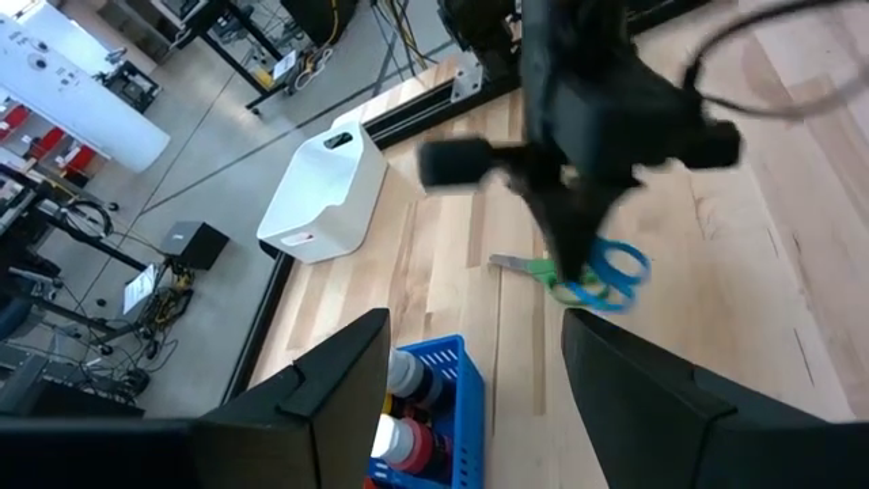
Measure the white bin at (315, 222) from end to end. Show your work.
True size ≈ 21.1 cm
Opposite edges: (297, 259), (362, 129)
Size in pixels = √((362 - 297)² + (259 - 129)²) = 145 px
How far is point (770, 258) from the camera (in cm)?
30.5
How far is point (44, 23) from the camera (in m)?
4.824
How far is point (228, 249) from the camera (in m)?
3.184
